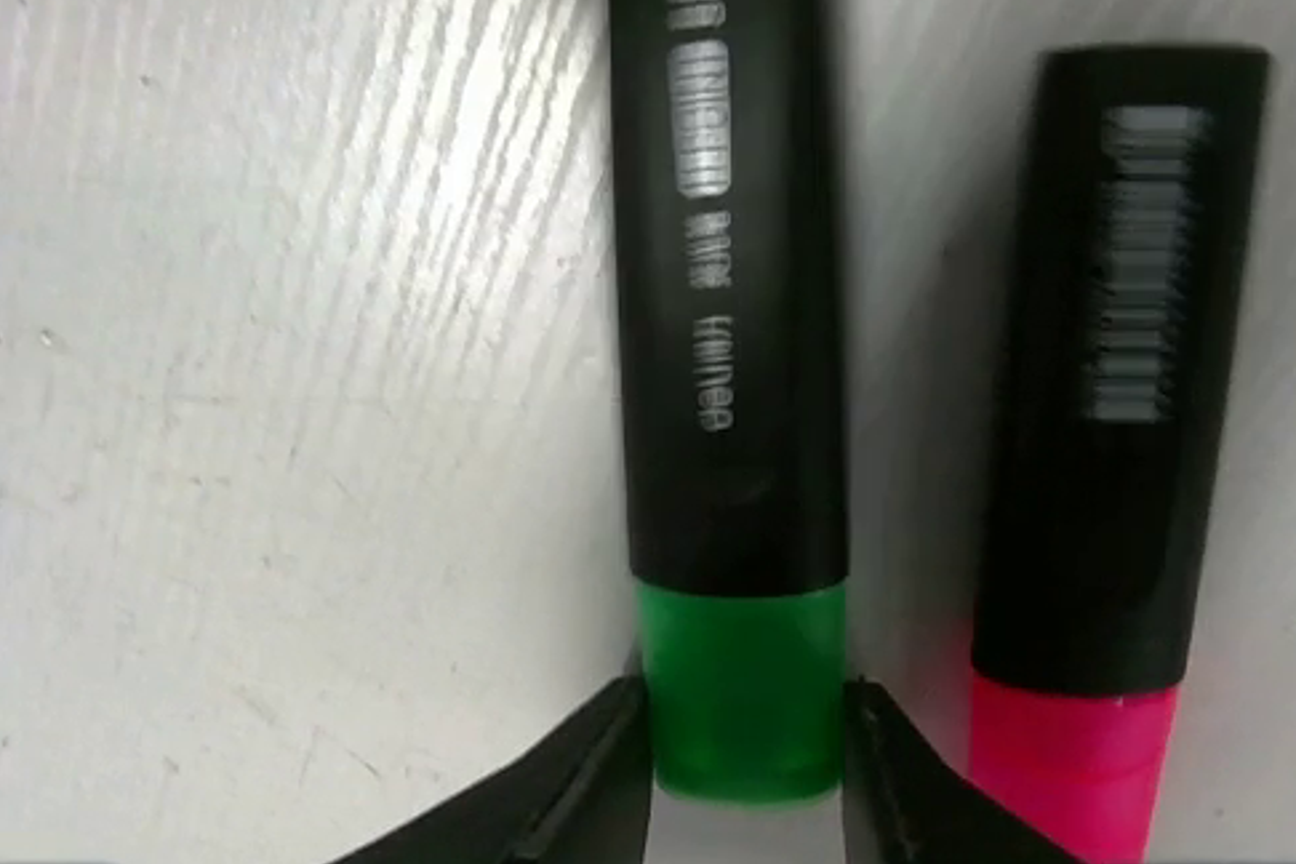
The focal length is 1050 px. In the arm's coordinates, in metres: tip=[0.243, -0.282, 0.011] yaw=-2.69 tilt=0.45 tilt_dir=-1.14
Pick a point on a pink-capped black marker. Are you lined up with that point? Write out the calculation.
Pink-capped black marker: at (1142, 150)
Going straight down, the gripper lands at: (745, 703)
Gap right in the picture ~ 0.043 m
Gap up in the picture ~ 0.073 m
Picture right, in the arm's axes = (cos(yaw), sin(yaw)) = (cos(-2.69), sin(-2.69)) = (-0.900, -0.436)
Picture up, in the arm's axes = (-sin(yaw), cos(yaw)) = (0.436, -0.900)
Move = gap right * picture right + gap up * picture up = 0.043 * (-0.900, -0.436) + 0.073 * (0.436, -0.900) = (-0.007, -0.084) m
Goal = tip + move = (0.243, -0.282) + (-0.007, -0.084) = (0.236, -0.366) m
Length of the move = sqrt((-0.007)**2 + (-0.084)**2) = 0.084 m
Lined up (within 0.02 m)? 0.084 >= 0.02, so no
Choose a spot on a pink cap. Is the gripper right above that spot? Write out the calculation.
Pink cap: at (1073, 764)
Going straight down, the gripper lands at: (745, 703)
Gap right in the picture ~ 0.042 m
Gap up in the picture ~ 0.001 m
Picture right, in the arm's axes = (cos(yaw), sin(yaw)) = (cos(-2.69), sin(-2.69)) = (-0.900, -0.436)
Picture up, in the arm's axes = (-sin(yaw), cos(yaw)) = (0.436, -0.900)
Move = gap right * picture right + gap up * picture up = 0.042 * (-0.900, -0.436) + 0.001 * (0.436, -0.900) = (-0.037, -0.019) m
Goal = tip + move = (0.243, -0.282) + (-0.037, -0.019) = (0.206, -0.301) m
Length of the move = sqrt((-0.037)**2 + (-0.019)**2) = 0.042 m
Lined up (within 0.02 m)? 0.042 >= 0.02, so no
